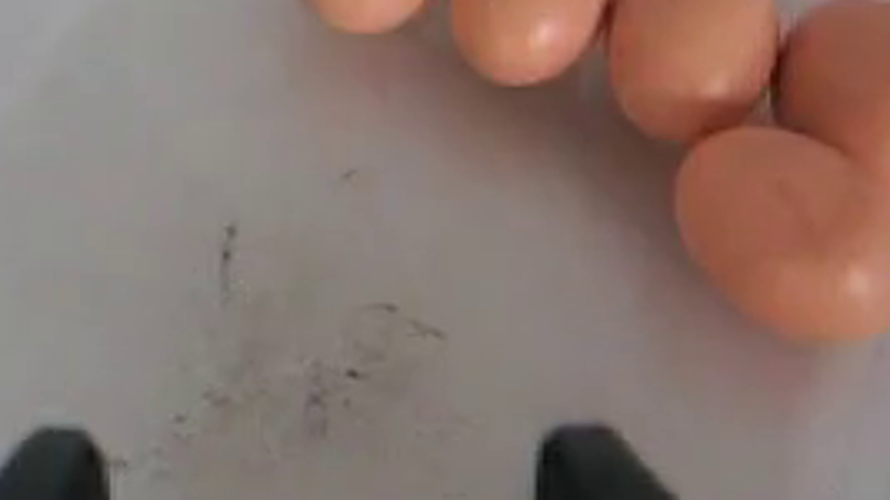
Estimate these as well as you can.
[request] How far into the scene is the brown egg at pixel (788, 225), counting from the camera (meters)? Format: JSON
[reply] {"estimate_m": 0.369}
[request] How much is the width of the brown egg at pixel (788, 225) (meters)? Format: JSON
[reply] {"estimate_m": 0.059}
